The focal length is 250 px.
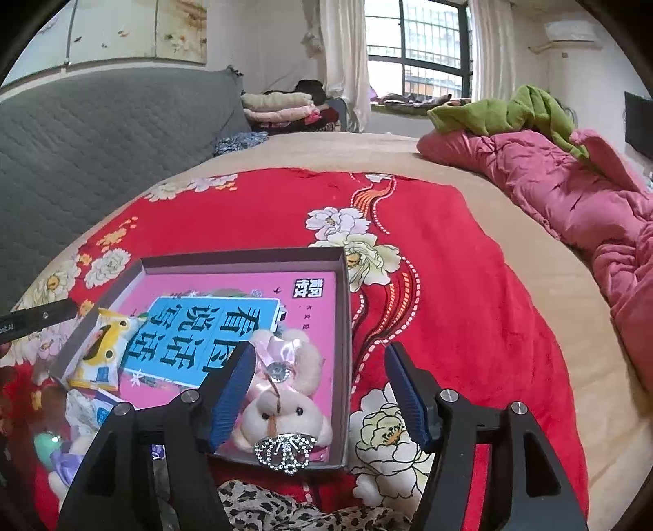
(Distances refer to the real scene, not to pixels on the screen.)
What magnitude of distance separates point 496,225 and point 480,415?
19.35 inches

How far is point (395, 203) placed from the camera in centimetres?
44.4

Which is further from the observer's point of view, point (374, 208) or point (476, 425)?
point (374, 208)

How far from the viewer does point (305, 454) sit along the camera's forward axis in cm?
10.7

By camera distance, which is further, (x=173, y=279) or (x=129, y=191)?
(x=129, y=191)

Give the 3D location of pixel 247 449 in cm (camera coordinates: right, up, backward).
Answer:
(-4.1, -9.3, -11.2)

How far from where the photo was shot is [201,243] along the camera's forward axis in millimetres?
371

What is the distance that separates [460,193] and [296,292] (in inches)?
17.04

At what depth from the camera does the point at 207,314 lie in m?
0.24

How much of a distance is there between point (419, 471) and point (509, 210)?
630 millimetres

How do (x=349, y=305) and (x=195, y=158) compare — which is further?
(x=195, y=158)

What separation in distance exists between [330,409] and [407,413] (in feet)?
0.29

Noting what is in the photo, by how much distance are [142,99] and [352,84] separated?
2.06 meters

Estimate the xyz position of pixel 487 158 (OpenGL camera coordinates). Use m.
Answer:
(0.557, 0.410, -0.642)

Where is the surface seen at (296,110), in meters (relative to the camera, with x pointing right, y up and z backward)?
(-0.186, 1.200, -1.488)

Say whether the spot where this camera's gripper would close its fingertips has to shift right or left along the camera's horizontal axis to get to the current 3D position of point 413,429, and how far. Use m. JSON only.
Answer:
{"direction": "right", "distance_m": 0.031}

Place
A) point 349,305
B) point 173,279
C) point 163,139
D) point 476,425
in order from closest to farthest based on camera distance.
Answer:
point 476,425 < point 349,305 < point 173,279 < point 163,139

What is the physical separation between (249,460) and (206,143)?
1399 mm

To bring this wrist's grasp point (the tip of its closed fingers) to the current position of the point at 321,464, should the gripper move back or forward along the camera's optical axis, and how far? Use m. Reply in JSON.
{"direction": "back", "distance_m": 0.025}

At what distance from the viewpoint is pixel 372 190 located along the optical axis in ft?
1.59

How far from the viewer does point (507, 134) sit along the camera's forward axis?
57.9cm

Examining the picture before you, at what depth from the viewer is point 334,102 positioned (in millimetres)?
2043

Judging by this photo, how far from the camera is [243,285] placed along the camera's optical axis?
0.931 ft

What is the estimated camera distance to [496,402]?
15.2 cm

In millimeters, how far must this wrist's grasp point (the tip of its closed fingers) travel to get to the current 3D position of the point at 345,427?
47

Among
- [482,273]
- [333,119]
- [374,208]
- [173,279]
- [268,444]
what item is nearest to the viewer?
[268,444]

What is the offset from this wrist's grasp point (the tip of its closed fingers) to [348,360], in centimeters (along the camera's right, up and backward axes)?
(1.6, -1.7, -3.2)
